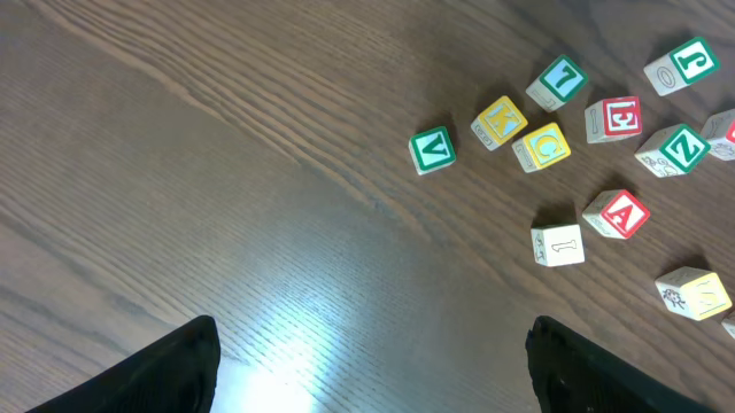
Figure out whether the yellow-faced cube at (498, 124) lies left or right of the hand. Right.
In the direction the gripper is pointing, how far off is the yellow-faced cube at (498, 124)? 22.8 cm.
Need the left-right offset of the red-lettered block at (616, 212) wrt the fingertips. 19.5 cm to the right.
Suppose you drive the end effector forward by 9.2 cm. Would you still come up short of the red-lettered block at (616, 212)? Yes.
